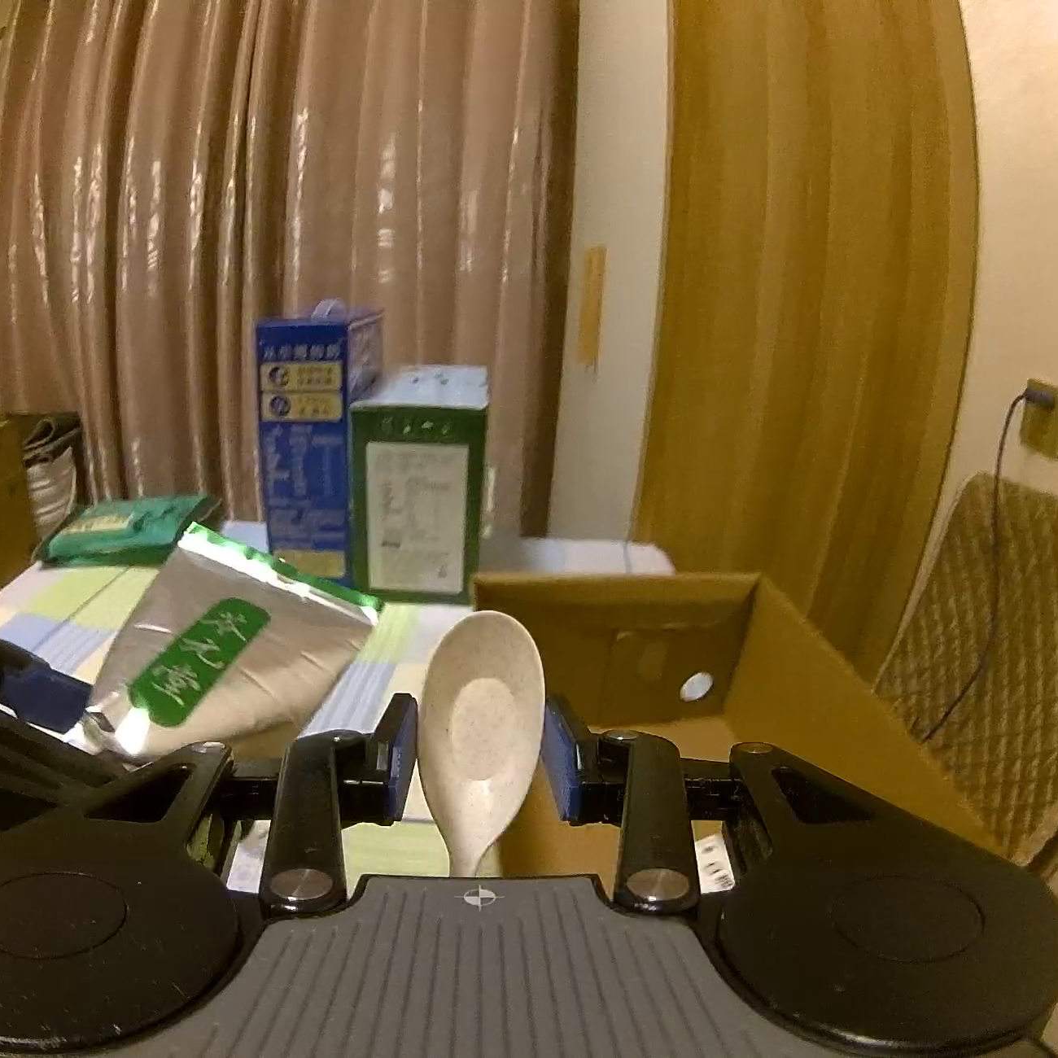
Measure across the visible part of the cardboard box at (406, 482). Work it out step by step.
True span ≈ 12.1 cm
Endpoints: (353, 482), (482, 484)
Span in pixels = √((482 − 353)² + (484 − 482)²) = 129 px
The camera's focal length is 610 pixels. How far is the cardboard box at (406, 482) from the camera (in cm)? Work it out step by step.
Depth = focal length × true span / span in pixels = 610 × 12.1 / 129 = 57.2 cm
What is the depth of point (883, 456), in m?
0.712
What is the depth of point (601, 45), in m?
0.888
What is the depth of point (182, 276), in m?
1.346
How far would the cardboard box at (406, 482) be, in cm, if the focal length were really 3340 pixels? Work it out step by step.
Depth = focal length × true span / span in pixels = 3340 × 12.1 / 129 = 313.3 cm
